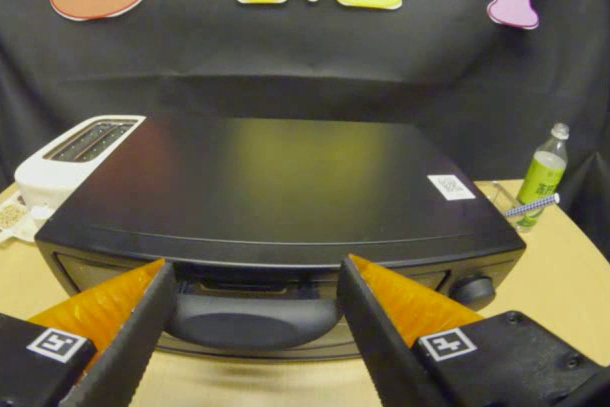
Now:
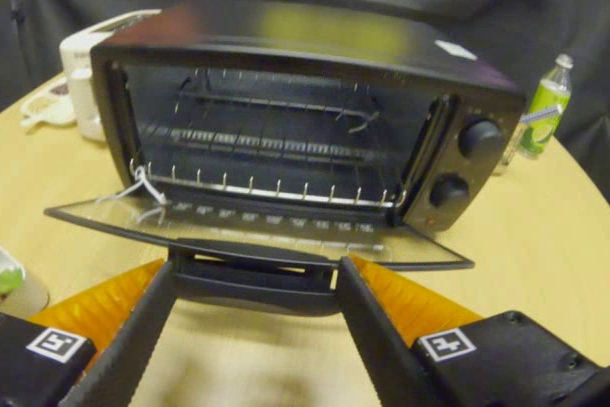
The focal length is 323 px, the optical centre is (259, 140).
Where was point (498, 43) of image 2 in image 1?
[483, 104]
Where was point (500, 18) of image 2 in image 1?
[485, 75]
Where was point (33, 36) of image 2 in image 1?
[0, 122]
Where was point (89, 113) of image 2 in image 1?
hidden
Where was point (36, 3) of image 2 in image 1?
out of view
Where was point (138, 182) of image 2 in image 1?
hidden
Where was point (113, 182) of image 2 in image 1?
hidden
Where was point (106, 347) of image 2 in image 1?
on the gripper
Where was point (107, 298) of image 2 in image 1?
on the gripper
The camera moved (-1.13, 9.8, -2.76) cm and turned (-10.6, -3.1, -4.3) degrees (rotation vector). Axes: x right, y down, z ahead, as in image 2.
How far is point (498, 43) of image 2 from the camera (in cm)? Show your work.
Same point in image 1: (483, 104)
Lens distortion: too large to triangulate
Estimated depth ≈ 55.9 cm
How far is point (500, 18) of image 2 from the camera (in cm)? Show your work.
Same point in image 1: (485, 75)
Lens distortion: too large to triangulate
Estimated depth ≈ 52.4 cm
